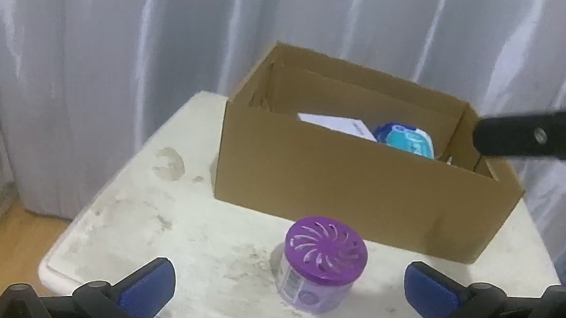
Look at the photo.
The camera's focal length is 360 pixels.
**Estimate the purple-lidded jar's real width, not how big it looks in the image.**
About 5.7 cm

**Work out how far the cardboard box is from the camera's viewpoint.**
About 30.9 cm

